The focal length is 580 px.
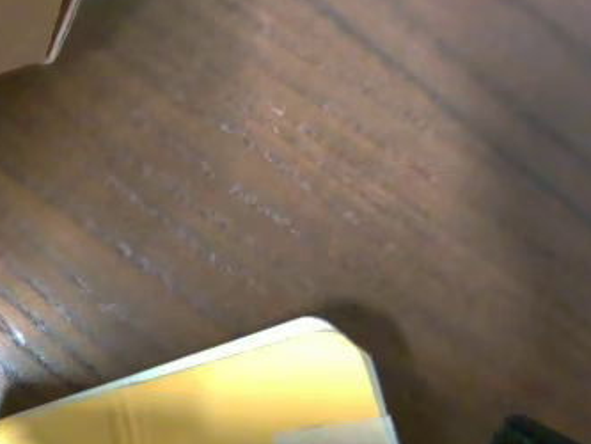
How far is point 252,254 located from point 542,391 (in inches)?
2.50

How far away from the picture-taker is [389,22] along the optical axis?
13.2 centimetres

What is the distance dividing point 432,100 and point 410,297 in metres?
0.043

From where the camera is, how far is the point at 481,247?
125 mm

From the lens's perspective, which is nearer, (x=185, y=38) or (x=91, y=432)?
(x=91, y=432)

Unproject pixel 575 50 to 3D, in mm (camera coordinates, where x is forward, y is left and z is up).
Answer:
(137, -60, 37)

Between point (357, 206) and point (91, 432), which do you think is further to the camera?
point (357, 206)

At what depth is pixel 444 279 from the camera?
0.122 m

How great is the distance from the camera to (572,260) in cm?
12.7

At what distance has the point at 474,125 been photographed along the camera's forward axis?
130mm

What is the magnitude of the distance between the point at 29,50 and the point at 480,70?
0.306ft

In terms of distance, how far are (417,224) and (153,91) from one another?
0.062 metres

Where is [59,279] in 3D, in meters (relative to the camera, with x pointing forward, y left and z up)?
(0.110, 0.047, -0.012)

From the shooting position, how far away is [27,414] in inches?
3.93

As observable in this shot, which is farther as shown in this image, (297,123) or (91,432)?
(297,123)

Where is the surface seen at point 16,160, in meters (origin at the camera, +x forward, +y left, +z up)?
(0.114, 0.058, 0.013)

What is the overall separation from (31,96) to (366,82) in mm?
72

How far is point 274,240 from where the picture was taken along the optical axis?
119mm

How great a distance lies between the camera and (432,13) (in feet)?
0.439

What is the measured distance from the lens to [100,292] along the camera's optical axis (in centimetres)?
11.1

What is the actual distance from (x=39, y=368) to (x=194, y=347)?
0.101 ft
